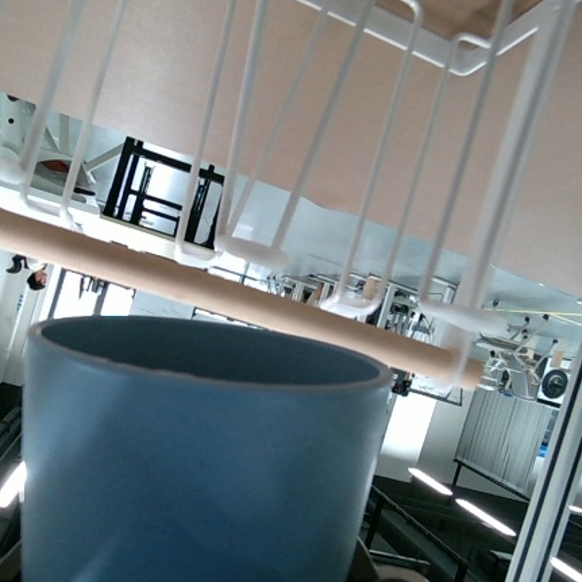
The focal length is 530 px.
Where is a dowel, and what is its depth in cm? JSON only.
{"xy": [133, 268], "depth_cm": 18.4}
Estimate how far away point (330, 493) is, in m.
0.088
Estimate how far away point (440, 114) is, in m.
0.349
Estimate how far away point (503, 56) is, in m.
0.267
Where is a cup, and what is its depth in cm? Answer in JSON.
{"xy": [199, 496], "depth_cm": 8.0}
